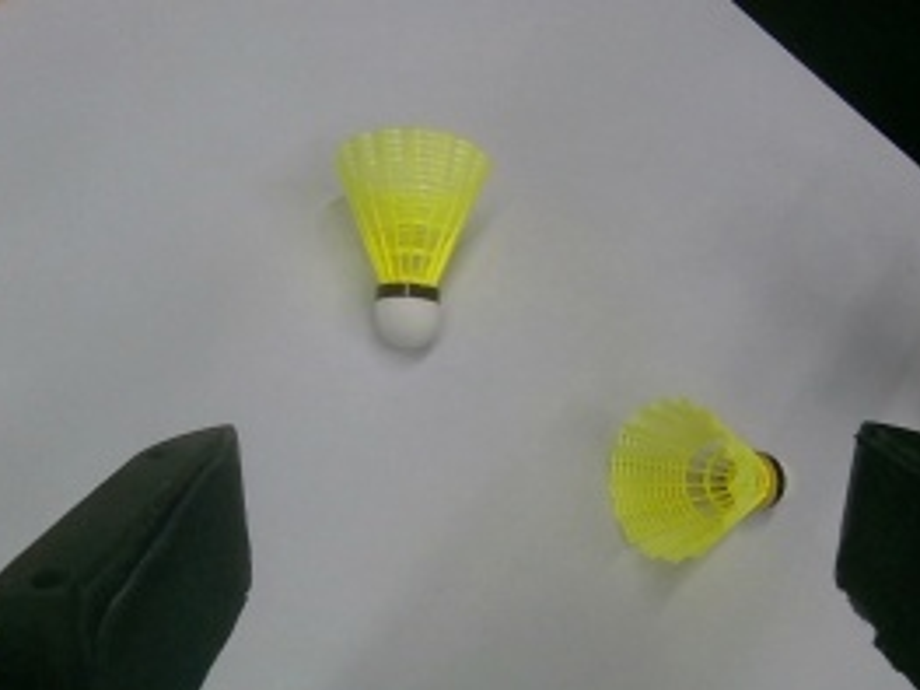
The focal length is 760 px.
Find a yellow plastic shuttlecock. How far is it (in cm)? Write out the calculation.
Position in the image: (694, 481)
Opposite edges: (642, 414), (726, 534)
Size in the image = sqrt((726 - 642)^2 + (534 - 414)^2) = 146 px
Actual size: about 5.9 cm
Depth = focal length * actual size / size in the image = 760 * 5.9 / 146 = 30.7 cm
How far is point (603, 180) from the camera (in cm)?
39.4
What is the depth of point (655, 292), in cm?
37.6
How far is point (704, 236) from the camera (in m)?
0.402
